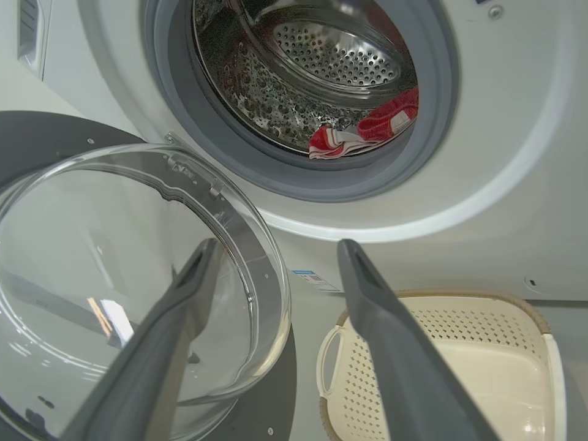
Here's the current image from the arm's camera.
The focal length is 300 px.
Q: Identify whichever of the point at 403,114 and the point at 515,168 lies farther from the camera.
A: point at 403,114
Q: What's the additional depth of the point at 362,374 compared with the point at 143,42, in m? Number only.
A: 0.198
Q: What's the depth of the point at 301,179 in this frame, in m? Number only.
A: 0.435
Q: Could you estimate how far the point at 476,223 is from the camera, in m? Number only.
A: 0.345
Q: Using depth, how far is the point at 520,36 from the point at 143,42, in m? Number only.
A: 0.325
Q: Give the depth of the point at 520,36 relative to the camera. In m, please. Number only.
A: 0.203
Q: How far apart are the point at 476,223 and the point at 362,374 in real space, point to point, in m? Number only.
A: 0.299
